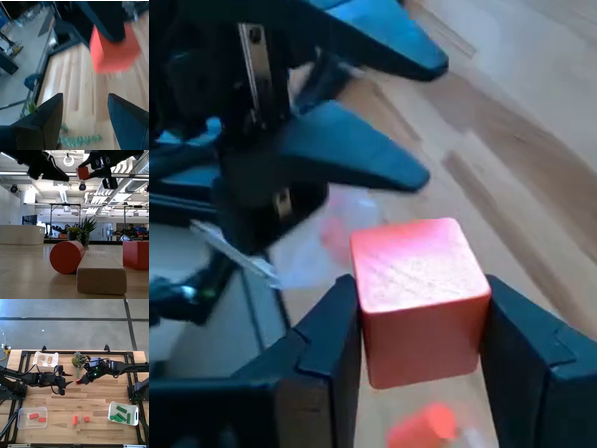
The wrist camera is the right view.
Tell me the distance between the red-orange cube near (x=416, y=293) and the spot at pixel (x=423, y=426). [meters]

Approximately 0.302 m

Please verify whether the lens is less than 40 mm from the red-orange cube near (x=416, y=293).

No

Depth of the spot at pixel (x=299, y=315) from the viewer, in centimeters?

Approximately 55.7 cm

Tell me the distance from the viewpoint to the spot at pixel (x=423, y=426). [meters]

Approximately 0.344 m

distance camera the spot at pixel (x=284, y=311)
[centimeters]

Approximately 59.3 cm

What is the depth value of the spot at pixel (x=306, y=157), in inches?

Approximately 6.0 in

